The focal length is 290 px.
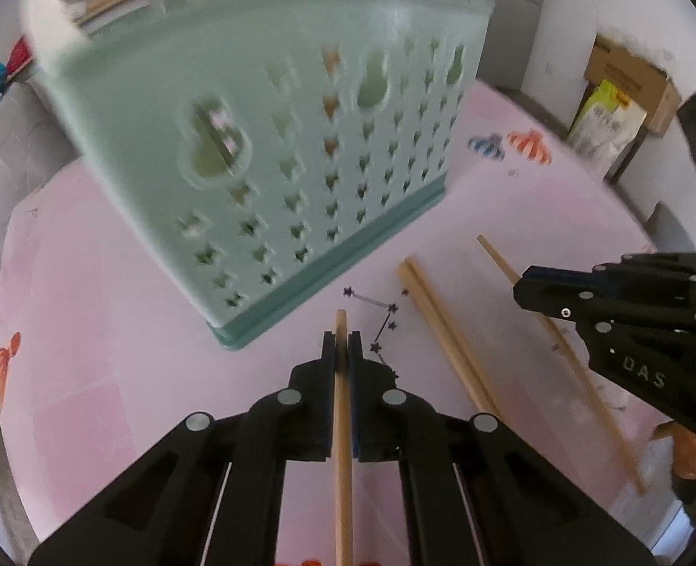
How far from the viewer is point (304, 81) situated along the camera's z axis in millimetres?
69

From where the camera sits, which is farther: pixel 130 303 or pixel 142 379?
pixel 130 303

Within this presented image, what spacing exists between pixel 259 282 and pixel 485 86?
49.0 cm

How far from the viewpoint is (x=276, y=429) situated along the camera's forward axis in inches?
2.49

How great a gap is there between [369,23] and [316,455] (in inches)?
4.85

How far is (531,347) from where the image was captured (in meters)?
0.15

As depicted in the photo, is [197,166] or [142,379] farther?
[142,379]

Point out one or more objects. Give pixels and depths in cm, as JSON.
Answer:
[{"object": "wooden chopstick", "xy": [343, 443], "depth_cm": 11.1}, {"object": "mint green utensil basket", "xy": [264, 156], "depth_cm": 8.0}]

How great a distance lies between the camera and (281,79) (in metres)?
0.06

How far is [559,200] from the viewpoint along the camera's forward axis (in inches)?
8.60

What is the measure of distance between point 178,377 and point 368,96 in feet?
0.52

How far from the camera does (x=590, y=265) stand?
7.07 inches

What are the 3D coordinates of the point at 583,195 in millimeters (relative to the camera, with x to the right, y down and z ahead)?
(255, -89, 229)

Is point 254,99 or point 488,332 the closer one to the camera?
point 254,99

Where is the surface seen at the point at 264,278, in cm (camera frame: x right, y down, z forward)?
(-3.7, -0.2, 12.7)

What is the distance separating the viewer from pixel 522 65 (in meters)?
1.33

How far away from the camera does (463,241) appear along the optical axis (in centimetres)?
18.5

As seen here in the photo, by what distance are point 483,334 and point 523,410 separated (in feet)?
0.17
